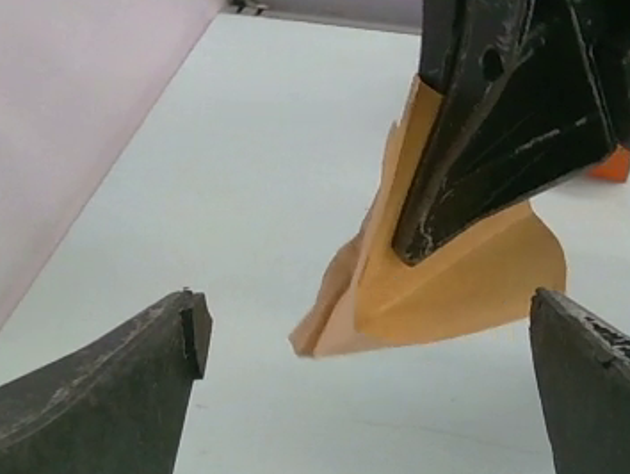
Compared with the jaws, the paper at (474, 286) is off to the right.
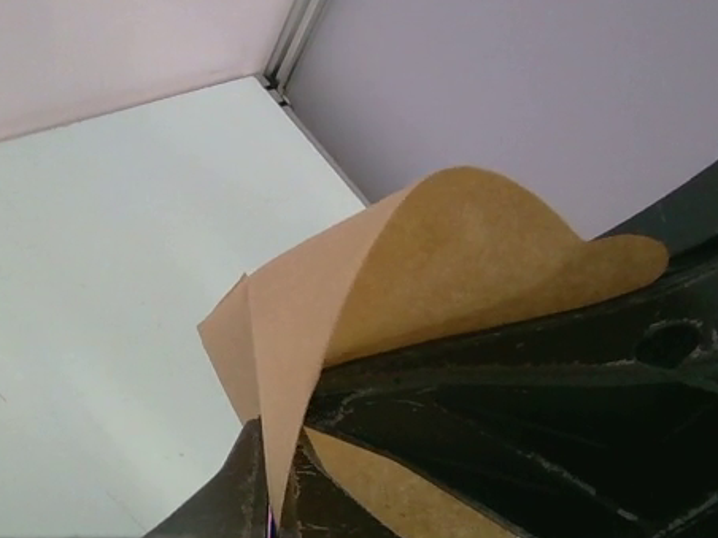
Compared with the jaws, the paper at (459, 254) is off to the right.
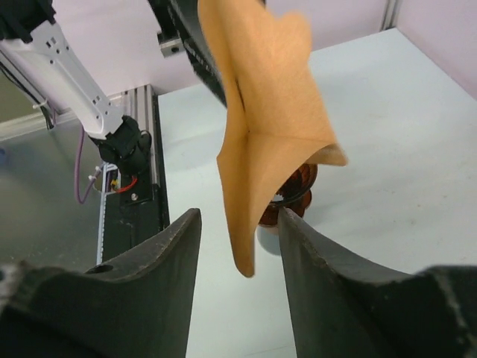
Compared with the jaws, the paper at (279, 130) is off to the right.
